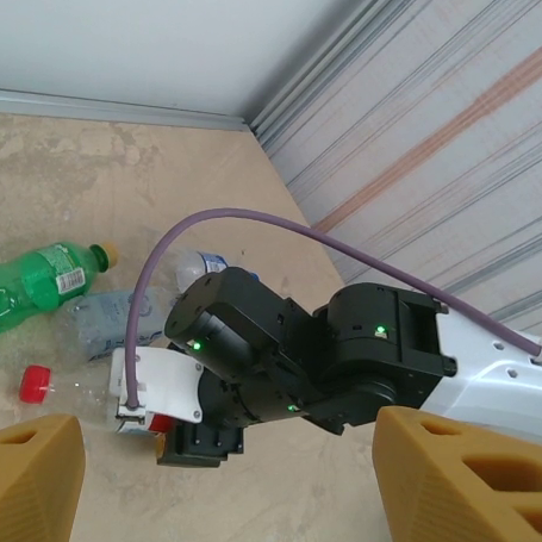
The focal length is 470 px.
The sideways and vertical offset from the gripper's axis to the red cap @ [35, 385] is 6.3 inches left and 7.8 inches down.
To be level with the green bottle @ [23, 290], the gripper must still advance 11.4 inches.
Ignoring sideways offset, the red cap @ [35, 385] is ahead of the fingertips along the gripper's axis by 9.3 inches.
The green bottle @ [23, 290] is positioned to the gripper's left.
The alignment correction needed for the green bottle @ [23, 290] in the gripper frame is 7.1 inches left and 5.3 inches down.
